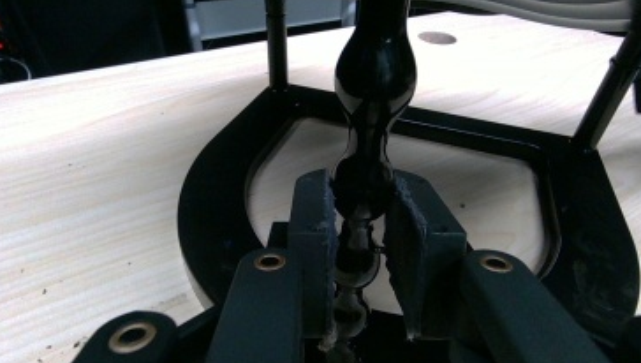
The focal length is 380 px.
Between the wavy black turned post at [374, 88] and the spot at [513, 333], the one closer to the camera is the spot at [513, 333].
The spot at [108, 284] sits 197 mm from the camera.
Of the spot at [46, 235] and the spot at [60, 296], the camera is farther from the spot at [46, 235].
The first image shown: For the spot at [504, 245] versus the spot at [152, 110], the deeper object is the spot at [152, 110].
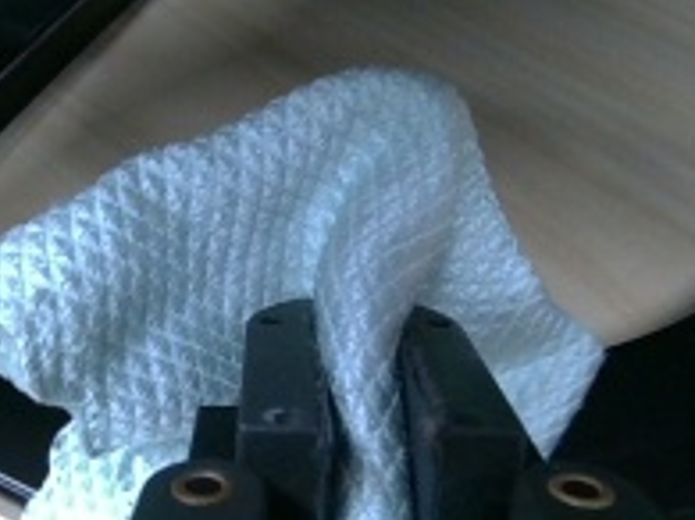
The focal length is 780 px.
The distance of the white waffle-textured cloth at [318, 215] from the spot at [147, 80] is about 104 mm.
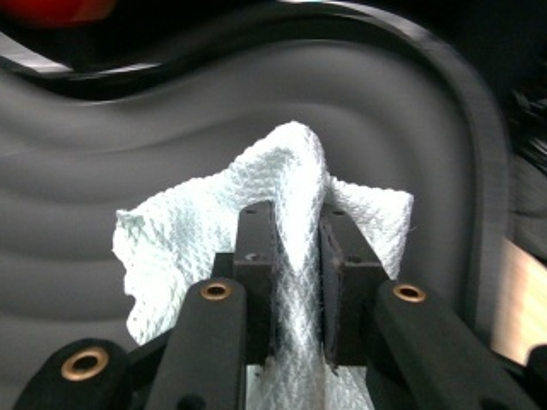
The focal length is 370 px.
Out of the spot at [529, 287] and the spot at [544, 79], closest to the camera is the spot at [529, 287].
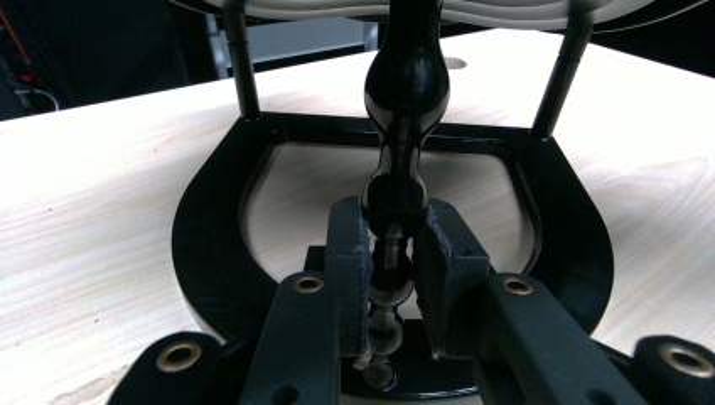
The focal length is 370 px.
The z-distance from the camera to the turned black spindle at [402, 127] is 80 mm.
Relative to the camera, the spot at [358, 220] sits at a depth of 89 mm.
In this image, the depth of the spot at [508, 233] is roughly 236 mm.
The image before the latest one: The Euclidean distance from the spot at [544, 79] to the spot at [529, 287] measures 1349 mm.
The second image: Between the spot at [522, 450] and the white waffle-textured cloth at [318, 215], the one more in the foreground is the spot at [522, 450].
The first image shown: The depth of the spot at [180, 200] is 227 mm.
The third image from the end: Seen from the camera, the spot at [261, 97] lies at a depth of 191 mm.
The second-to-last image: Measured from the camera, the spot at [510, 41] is 1026 mm away.
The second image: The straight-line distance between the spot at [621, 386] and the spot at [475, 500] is 54 mm.
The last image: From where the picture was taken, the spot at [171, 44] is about 1228 mm away.
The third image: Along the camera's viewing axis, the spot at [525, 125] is 1390 mm out.
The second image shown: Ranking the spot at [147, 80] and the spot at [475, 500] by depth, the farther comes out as the spot at [147, 80].
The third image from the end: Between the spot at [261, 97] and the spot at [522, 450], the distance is 137 mm.
